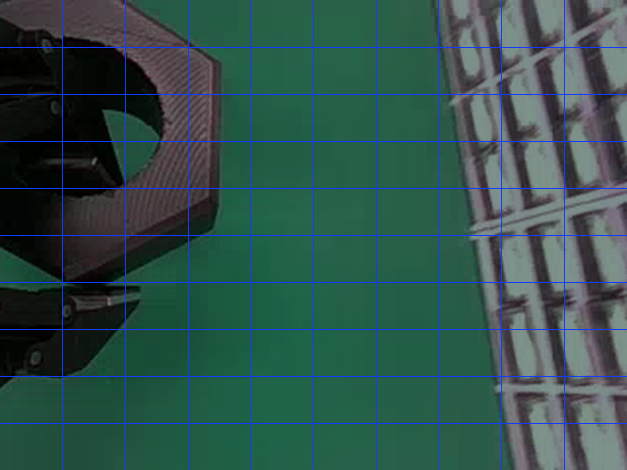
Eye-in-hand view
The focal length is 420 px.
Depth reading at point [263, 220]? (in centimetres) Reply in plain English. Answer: Somewhere near 30.0 centimeters.
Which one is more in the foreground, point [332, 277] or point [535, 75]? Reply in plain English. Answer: Closer: point [332, 277]
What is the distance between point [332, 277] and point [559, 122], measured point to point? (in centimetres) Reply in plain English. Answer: Straight line: 28.4 centimeters.
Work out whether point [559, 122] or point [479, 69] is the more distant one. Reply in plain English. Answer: Farther: point [479, 69]
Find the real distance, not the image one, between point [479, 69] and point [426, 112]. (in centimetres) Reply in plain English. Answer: It's about 8.7 centimeters.
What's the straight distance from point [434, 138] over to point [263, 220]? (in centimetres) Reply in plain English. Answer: Somewhere around 25.9 centimeters.
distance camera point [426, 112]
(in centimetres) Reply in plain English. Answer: Around 47.3 centimeters.
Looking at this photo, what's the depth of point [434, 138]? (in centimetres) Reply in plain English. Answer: Point [434, 138] sits about 47.0 centimeters away.
